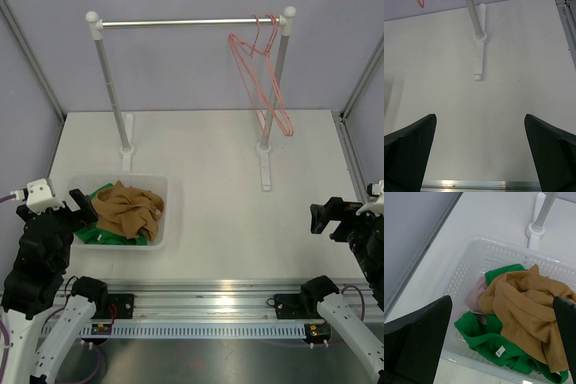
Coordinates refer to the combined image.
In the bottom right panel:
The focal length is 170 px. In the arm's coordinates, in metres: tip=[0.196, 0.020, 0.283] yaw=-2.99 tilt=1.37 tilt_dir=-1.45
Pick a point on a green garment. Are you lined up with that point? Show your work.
Green garment: at (492, 341)
Going straight down, the gripper lands at: (491, 339)
Error right in the image ~ 0.002 m
Error up in the image ~ -0.003 m
Image right, in the arm's axes = (cos(yaw), sin(yaw)) = (cos(-2.99), sin(-2.99)) = (-0.989, -0.151)
Image up, in the arm's axes = (-sin(yaw), cos(yaw)) = (0.151, -0.989)
Move = error right * image right + error up * image up = 0.002 * (-0.989, -0.151) + (-0.003) * (0.151, -0.989) = (-0.002, 0.003) m
New position = tip + move = (0.196, 0.020) + (-0.002, 0.003) = (0.194, 0.023) m
Length of the move = sqrt((-0.002)**2 + 0.003**2) = 0.004 m
Lined up (within 0.02 m)? 0.004 < 0.02, so yes
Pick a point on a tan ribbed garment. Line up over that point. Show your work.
Tan ribbed garment: at (532, 308)
Going straight down, the gripper lands at: (491, 339)
Error right in the image ~ 0.062 m
Error up in the image ~ 0.041 m
Image right, in the arm's axes = (cos(yaw), sin(yaw)) = (cos(-2.99), sin(-2.99)) = (-0.989, -0.151)
Image up, in the arm's axes = (-sin(yaw), cos(yaw)) = (0.151, -0.989)
Move = error right * image right + error up * image up = 0.062 * (-0.989, -0.151) + 0.041 * (0.151, -0.989) = (-0.055, -0.050) m
New position = tip + move = (0.196, 0.020) + (-0.055, -0.050) = (0.141, -0.030) m
Length of the move = sqrt((-0.055)**2 + (-0.050)**2) = 0.074 m
Lined up before the move (within 0.02 m)? 0.074 >= 0.02, so no
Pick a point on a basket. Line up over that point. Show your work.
Basket: at (508, 245)
Going straight down, the gripper lands at: (491, 339)
Error right in the image ~ 0.028 m
Error up in the image ~ 0.205 m
Image right, in the arm's axes = (cos(yaw), sin(yaw)) = (cos(-2.99), sin(-2.99)) = (-0.989, -0.151)
Image up, in the arm's axes = (-sin(yaw), cos(yaw)) = (0.151, -0.989)
Move = error right * image right + error up * image up = 0.028 * (-0.989, -0.151) + 0.205 * (0.151, -0.989) = (0.003, -0.207) m
New position = tip + move = (0.196, 0.020) + (0.003, -0.207) = (0.199, -0.187) m
Length of the move = sqrt(0.003**2 + (-0.207)**2) = 0.207 m
Lined up before the move (within 0.02 m)? 0.207 >= 0.02, so no
